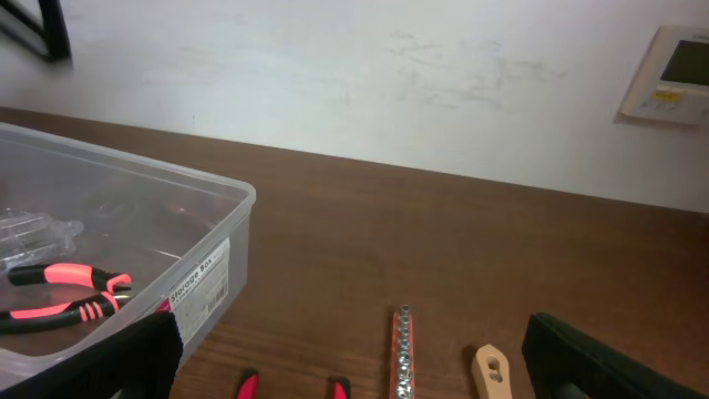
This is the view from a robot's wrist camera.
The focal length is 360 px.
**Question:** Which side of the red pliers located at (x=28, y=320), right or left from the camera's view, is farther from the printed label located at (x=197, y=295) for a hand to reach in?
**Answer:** left

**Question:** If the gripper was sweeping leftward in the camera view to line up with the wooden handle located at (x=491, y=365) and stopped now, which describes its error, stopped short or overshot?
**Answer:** overshot

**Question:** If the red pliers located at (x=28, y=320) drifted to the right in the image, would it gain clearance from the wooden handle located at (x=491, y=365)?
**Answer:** no

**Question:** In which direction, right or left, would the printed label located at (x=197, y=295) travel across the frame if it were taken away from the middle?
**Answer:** left

